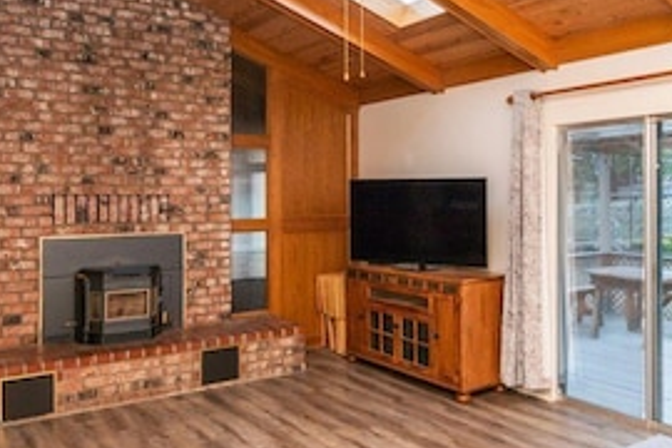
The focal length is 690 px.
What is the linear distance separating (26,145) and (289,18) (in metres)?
2.29

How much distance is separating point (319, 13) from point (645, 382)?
11.7 ft

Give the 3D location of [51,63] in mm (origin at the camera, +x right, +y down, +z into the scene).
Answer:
(-2174, -1247, 5369)

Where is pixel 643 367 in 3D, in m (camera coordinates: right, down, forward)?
(2.08, 0.95, 4.63)

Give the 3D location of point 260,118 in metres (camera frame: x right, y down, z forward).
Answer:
(-0.71, -1.03, 6.64)

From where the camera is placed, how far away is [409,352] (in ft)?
18.7

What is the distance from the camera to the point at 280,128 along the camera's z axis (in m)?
6.74

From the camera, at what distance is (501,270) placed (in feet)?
18.5

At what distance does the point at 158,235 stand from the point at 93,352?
1.10 m

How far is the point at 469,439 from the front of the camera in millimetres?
4415

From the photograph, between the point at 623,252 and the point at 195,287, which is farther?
the point at 195,287

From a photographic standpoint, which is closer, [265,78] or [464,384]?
[464,384]

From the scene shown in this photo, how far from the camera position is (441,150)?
241 inches

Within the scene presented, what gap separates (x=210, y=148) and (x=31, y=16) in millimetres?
1720

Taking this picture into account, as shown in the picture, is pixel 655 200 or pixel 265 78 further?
pixel 265 78

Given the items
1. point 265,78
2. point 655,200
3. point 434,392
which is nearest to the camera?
point 655,200

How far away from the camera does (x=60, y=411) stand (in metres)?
5.02

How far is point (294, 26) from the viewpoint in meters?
5.99

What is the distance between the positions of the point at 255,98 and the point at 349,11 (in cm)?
155

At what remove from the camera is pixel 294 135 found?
22.5 ft

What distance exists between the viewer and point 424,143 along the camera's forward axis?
631 cm

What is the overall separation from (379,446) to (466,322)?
1295mm

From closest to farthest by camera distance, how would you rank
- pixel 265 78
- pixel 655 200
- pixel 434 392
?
1. pixel 655 200
2. pixel 434 392
3. pixel 265 78
